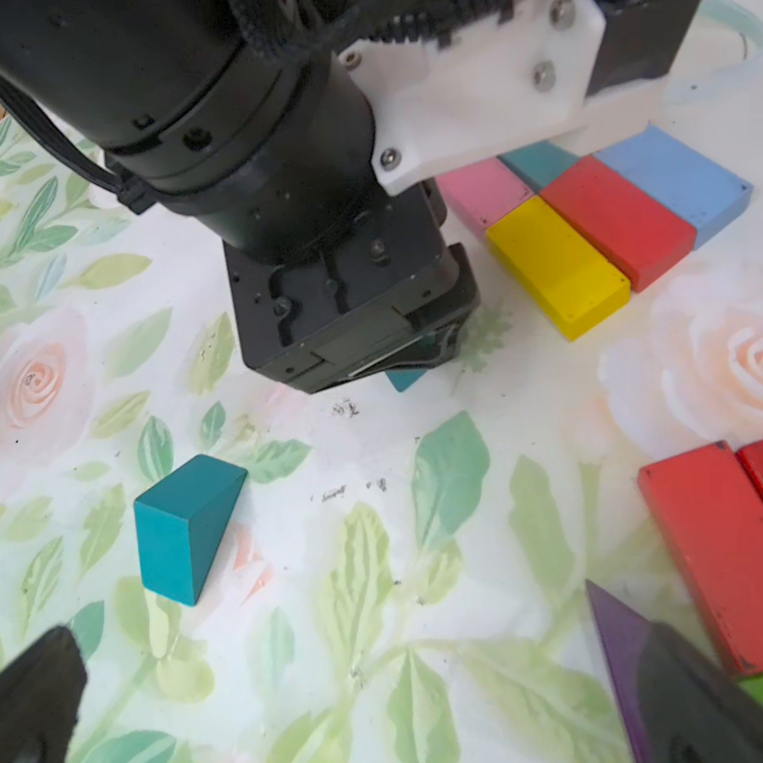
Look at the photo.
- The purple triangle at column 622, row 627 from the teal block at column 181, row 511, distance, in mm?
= 163
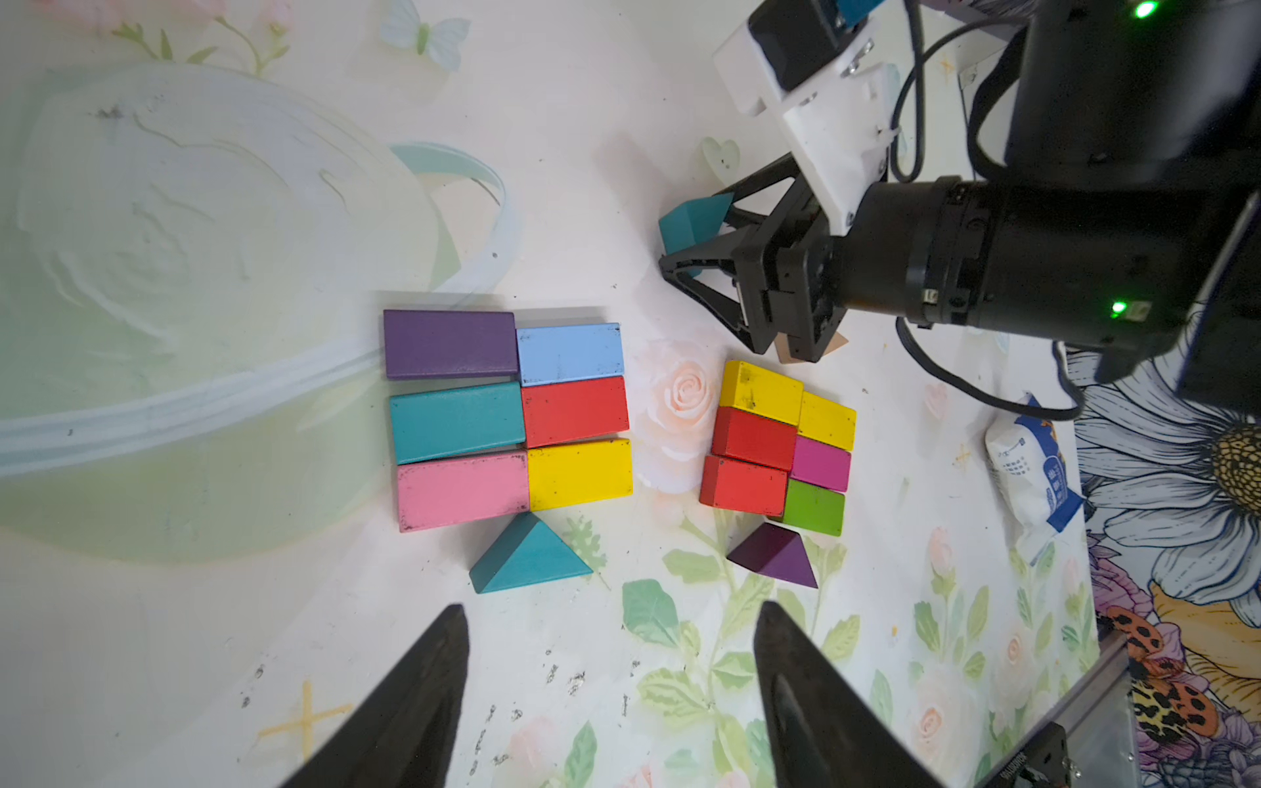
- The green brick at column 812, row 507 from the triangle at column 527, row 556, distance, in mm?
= 210
